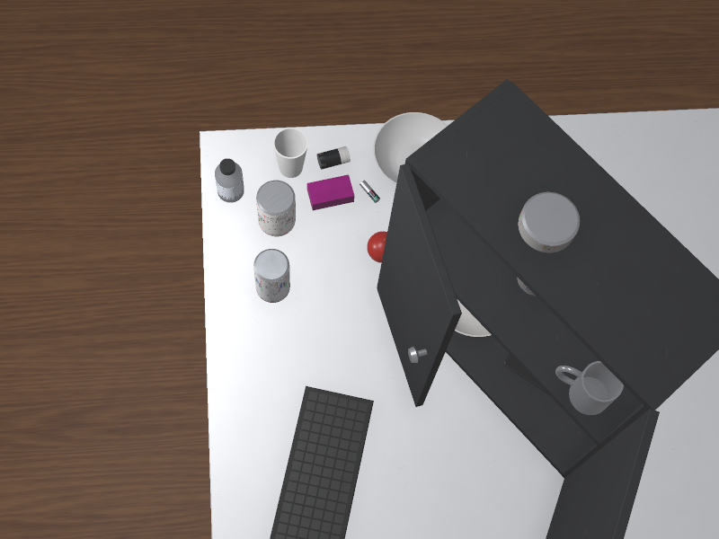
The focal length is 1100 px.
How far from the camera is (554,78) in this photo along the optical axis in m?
3.335

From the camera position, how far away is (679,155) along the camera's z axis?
228.7cm

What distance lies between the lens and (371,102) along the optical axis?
3272mm

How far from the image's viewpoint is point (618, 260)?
1.610 meters

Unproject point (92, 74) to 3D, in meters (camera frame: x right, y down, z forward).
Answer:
(-0.790, -0.578, 3.259)

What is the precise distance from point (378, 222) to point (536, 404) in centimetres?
47.3

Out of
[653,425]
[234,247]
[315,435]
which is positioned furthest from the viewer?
[234,247]

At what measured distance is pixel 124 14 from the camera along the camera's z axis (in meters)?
3.338

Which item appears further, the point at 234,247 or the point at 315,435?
the point at 234,247

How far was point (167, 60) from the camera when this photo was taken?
328.9 cm

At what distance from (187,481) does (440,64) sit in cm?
144.0

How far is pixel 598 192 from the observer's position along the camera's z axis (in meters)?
1.648

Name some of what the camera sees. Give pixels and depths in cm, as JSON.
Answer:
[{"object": "bottle", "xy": [229, 181], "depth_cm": 211.8}, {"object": "cup", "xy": [290, 147], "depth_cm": 220.4}]

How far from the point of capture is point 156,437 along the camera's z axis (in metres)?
2.879

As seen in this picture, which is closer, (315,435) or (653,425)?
(653,425)

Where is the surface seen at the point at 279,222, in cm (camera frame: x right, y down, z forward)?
(-15.4, -9.0, 210.7)

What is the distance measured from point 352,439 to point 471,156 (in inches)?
24.75

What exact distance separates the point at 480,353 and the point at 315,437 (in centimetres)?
35.3
